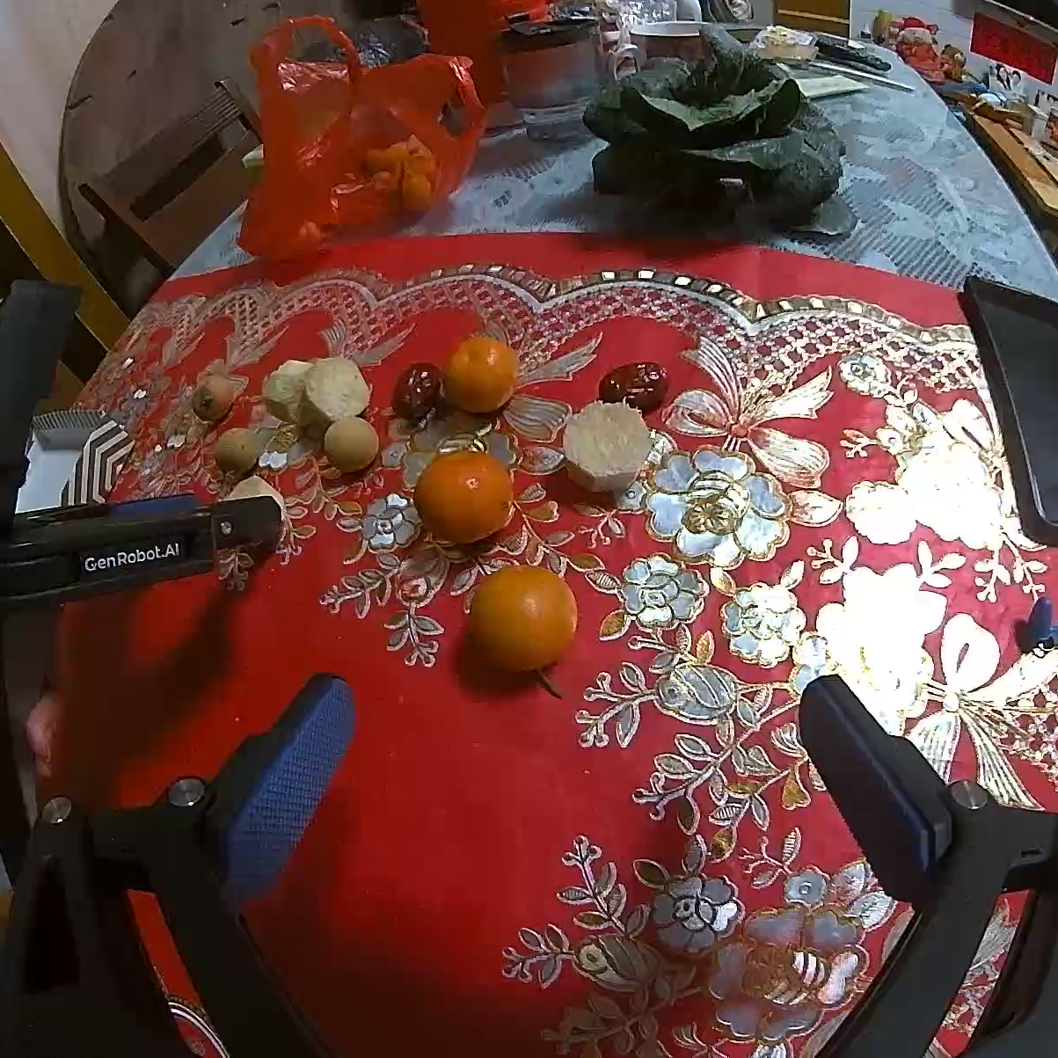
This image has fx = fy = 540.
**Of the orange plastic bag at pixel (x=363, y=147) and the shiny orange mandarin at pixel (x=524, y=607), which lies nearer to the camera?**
The shiny orange mandarin, it seems.

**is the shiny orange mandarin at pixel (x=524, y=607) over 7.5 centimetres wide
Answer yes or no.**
no

